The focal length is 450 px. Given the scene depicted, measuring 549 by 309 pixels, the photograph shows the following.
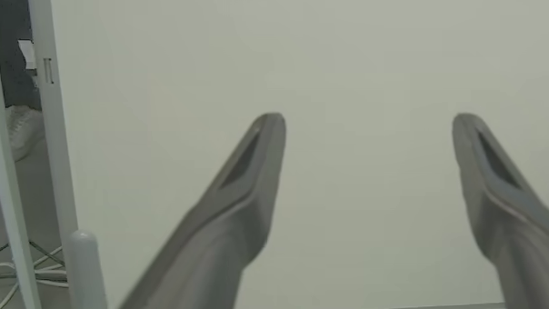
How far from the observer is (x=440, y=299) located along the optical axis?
77.5 centimetres

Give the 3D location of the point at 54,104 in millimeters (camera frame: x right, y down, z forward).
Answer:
(-306, -74, 711)

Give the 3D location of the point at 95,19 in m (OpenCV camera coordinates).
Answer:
(-0.239, -0.186, 0.657)

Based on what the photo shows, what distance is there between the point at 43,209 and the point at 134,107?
926 millimetres

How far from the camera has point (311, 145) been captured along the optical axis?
0.691 m

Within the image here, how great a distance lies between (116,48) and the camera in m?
0.669

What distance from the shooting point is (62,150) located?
73.8 cm

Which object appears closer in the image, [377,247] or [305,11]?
[305,11]

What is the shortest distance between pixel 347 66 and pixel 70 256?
0.520 metres

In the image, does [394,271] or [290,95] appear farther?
[394,271]

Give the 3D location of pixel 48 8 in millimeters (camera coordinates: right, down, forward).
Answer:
(-299, -199, 658)

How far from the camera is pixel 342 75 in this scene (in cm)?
64.4

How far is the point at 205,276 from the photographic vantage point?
7.5 cm

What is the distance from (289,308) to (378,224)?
0.215m

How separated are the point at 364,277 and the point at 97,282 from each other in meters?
0.428

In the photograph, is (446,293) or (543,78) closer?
(543,78)

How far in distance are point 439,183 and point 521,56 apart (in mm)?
238

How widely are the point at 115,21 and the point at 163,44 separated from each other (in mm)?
68

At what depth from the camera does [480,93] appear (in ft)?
2.061

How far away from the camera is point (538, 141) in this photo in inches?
25.42

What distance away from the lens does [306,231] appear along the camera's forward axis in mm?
749
